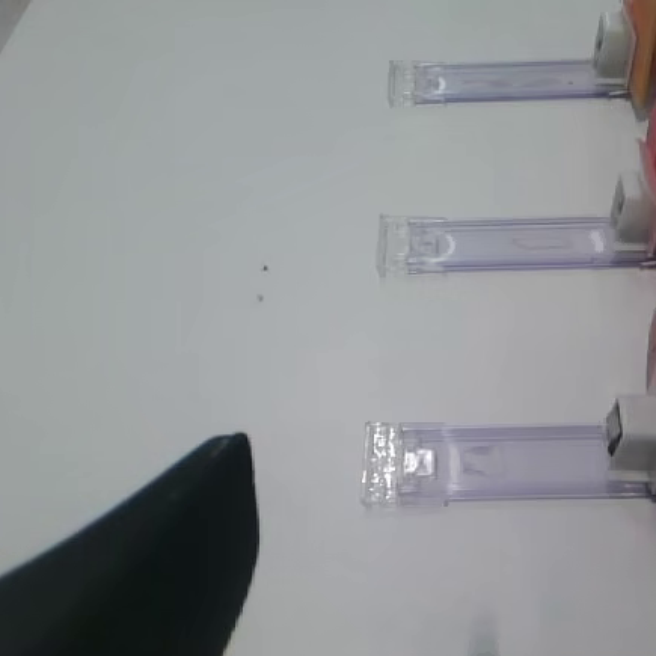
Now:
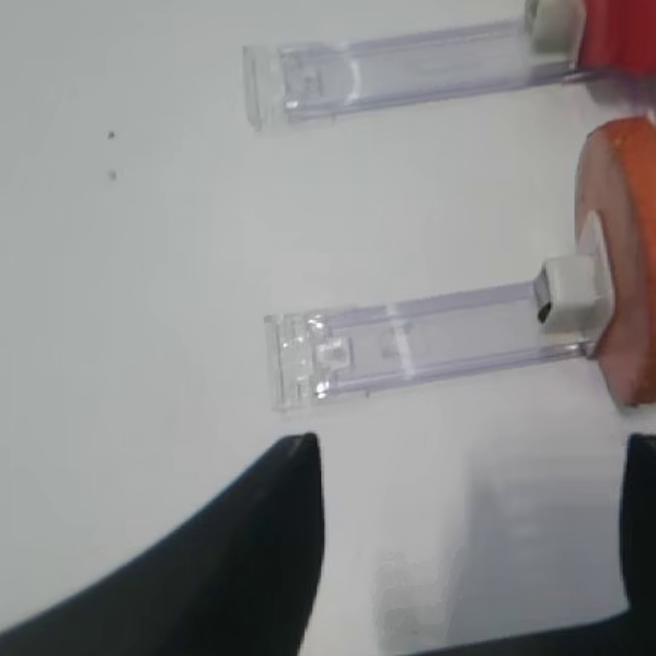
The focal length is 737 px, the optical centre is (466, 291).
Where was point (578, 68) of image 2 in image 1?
[654, 256]
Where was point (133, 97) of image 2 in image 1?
[288, 242]
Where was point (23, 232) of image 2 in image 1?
[181, 334]
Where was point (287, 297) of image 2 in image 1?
[387, 412]
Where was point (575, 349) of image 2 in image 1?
[640, 488]
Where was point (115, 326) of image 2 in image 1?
[240, 418]
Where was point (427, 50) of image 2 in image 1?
[529, 230]
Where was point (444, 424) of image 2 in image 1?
[512, 541]
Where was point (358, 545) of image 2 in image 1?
[421, 643]
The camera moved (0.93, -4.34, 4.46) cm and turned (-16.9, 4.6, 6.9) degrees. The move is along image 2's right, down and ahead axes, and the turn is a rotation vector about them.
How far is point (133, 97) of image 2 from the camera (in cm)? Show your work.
Same point in image 1: (288, 242)
Lens distortion: small
Corrected for the turn = (288, 242) rotated by (16.9, -4.6, -6.9) degrees = (191, 37)
Shift in y = 37 - 97 = -60 px
Pixels from centre = 37 - 291 = -254 px
Depth = (focal length × move down - pixels from centre × move ahead) / shift = (737 × (-4.34) - (-254) × 4.46) / (-60) = (-3198.58 - (-1132.84)) / (-60) = -2065.74 / (-60) = 34.4 cm
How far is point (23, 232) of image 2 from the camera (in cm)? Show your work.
Same point in image 1: (181, 334)
Lens distortion: small
Corrected for the turn = (181, 334) rotated by (16.9, -4.6, -6.9) degrees = (98, 152)
Shift in y = 152 - 232 = -80 px
Pixels from centre = 152 - 291 = -139 px
Depth = (focal length × move down - pixels from centre × move ahead) / shift = (737 × (-4.34) - (-139) × 4.46) / (-80) = (-3198.58 - (-619.94)) / (-80) = -2578.64 / (-80) = 32.2 cm
